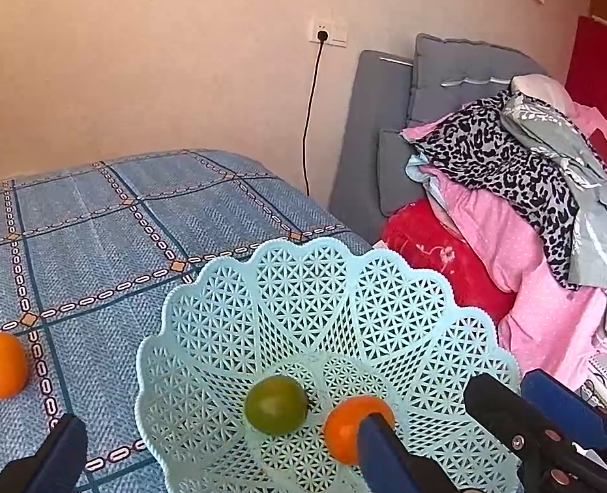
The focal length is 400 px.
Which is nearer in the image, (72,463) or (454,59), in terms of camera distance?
(72,463)

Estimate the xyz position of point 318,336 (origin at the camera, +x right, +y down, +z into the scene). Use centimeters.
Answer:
(1.1, 6.2, 27.4)

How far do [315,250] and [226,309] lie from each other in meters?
0.075

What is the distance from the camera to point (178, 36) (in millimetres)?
1020

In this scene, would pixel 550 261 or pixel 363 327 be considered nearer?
pixel 363 327

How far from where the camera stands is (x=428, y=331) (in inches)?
10.37

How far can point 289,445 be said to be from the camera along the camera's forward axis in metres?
0.207

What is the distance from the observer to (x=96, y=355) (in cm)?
23.2

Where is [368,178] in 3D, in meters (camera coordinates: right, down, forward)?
(0.259, -0.271, 1.565)

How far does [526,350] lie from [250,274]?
111.3 centimetres

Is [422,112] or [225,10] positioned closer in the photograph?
[225,10]

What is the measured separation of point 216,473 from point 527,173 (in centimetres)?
128.9

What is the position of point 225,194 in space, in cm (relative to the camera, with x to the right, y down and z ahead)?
(-8.3, -5.7, 42.7)

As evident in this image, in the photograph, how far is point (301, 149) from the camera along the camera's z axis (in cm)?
151.9

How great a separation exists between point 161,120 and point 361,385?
43.09 inches

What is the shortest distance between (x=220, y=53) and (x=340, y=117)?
57.2cm

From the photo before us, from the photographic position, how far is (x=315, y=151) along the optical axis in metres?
1.561

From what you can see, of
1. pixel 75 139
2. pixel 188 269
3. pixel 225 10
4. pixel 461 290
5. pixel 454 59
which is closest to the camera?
pixel 188 269

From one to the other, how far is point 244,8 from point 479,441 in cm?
126.1

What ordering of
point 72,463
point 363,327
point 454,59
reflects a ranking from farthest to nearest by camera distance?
point 454,59, point 363,327, point 72,463

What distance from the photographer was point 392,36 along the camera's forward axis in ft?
4.823

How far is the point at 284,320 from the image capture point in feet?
0.888

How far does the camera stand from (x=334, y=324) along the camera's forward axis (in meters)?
0.280
